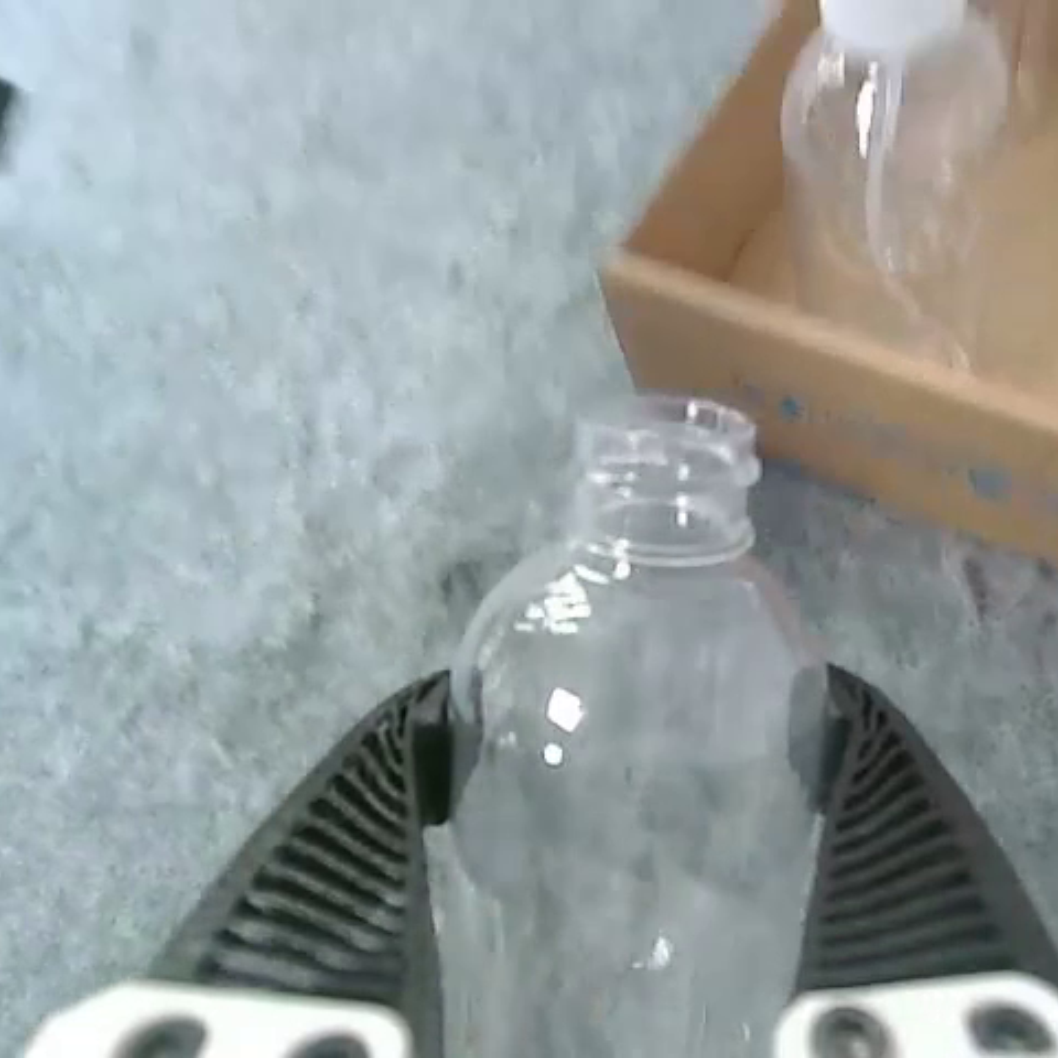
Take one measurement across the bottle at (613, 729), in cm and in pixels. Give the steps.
Real span ≈ 4.5 cm
Edge pixels: (454, 719), (819, 742)
Span in the image = √((819 − 454)² + (742 − 719)²) = 366 px
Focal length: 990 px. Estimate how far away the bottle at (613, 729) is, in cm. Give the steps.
Depth = focal length × real span / span in the image = 990 × 4.5 / 366 = 12.2 cm
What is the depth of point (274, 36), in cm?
40.2
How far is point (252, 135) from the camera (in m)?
0.371
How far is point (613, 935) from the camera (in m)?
0.129
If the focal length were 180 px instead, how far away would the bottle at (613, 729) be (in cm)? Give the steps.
Depth = focal length × real span / span in the image = 180 × 4.5 / 366 = 2.2 cm
